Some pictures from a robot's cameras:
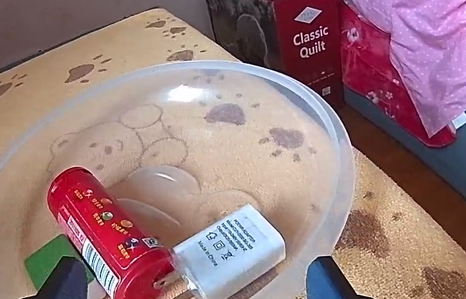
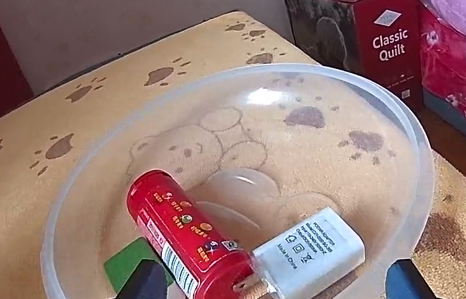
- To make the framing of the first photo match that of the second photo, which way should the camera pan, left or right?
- Left.
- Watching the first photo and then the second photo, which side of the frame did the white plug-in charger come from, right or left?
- Left.
